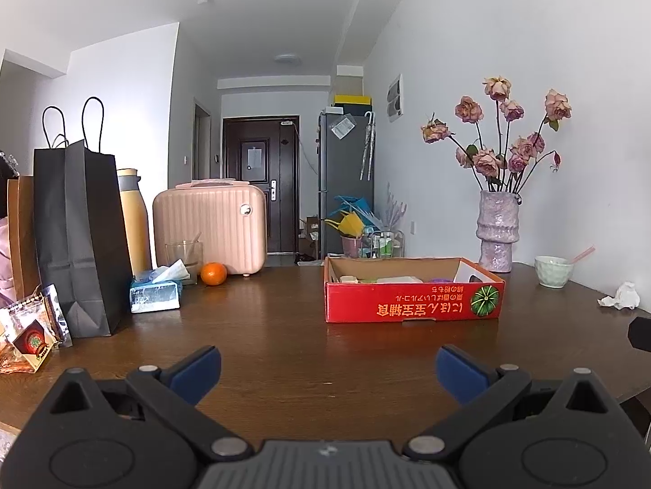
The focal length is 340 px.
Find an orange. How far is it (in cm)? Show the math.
Location: (213, 273)
Opposite edges: (199, 274), (227, 274)
Size in the image = 227 - 199 = 28 px
Real size ≈ 6.7 cm
Distance = focal length × real size / size in the image = 340 × 6.7 / 28 = 81.4 cm
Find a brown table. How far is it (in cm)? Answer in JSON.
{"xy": [264, 352], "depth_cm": 45.6}
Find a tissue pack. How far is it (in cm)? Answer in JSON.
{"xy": [156, 293], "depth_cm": 58.5}
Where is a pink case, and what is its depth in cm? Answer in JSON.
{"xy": [210, 227], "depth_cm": 81.1}
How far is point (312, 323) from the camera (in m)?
0.558
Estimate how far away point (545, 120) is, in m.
0.709
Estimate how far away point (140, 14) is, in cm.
203.5
